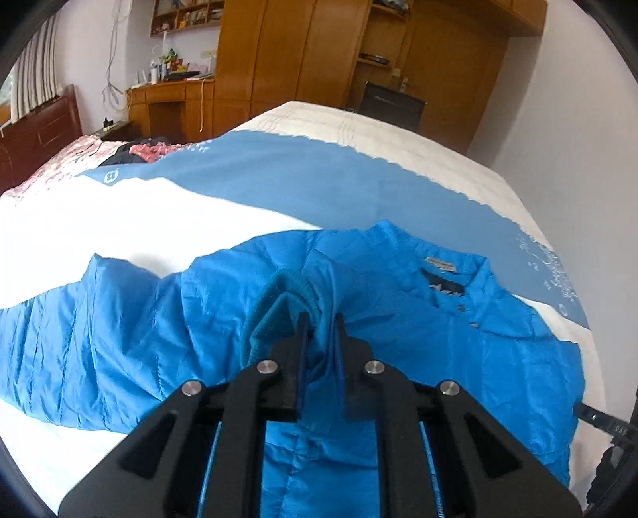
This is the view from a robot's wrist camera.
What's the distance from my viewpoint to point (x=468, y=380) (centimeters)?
~17.4 centimeters
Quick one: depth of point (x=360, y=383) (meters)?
~0.076 meters
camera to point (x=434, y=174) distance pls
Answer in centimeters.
~53.7 centimeters
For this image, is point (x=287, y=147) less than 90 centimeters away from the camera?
yes
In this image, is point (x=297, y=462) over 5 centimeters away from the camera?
yes
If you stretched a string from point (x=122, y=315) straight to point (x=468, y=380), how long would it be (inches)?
~11.2 inches
